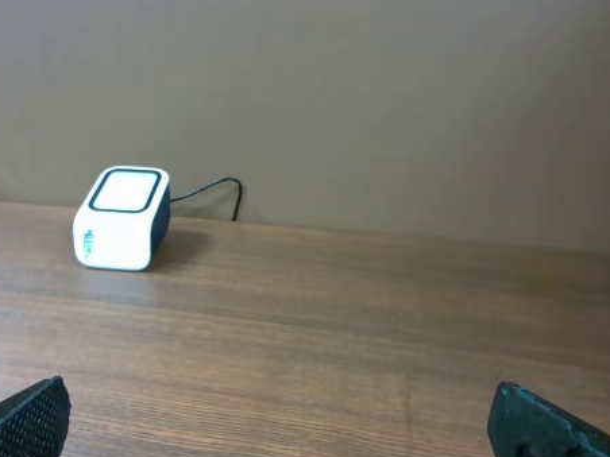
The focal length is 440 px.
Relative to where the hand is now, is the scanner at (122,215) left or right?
Left
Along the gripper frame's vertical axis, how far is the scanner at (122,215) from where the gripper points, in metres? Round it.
Down by 0.10 m
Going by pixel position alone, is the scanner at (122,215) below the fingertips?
No
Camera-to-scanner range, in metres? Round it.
0.49 m
